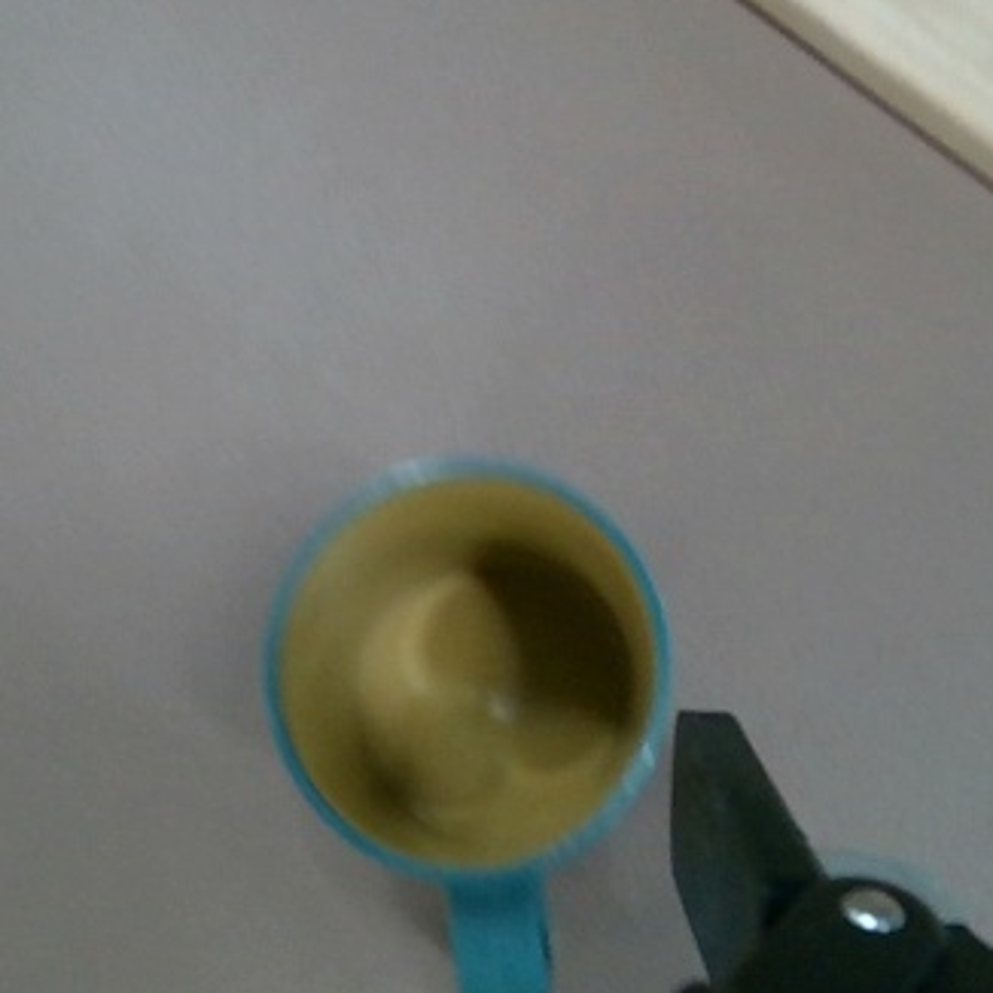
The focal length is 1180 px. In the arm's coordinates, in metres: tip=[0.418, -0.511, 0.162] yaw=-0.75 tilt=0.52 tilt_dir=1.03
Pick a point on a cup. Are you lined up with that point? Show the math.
Cup: at (467, 671)
Where the gripper would land: (439, 818)
Gap right in the picture: about 0.009 m
Gap up in the picture: about 0.037 m
Picture right, in the arm's axes = (cos(yaw), sin(yaw)) = (cos(-0.75), sin(-0.75)) = (0.732, -0.682)
Picture up, in the arm's axes = (-sin(yaw), cos(yaw)) = (0.682, 0.732)
Move = gap right * picture right + gap up * picture up = 0.009 * (0.732, -0.682) + 0.037 * (0.682, 0.732) = (0.032, 0.021) m
New position = tip + move = (0.418, -0.511) + (0.032, 0.021) = (0.450, -0.490) m
Distance to move = sqrt(0.032^2 + 0.021^2) = 0.038 m
Lined up (within 0.02 m)? 0.038 >= 0.02, so no
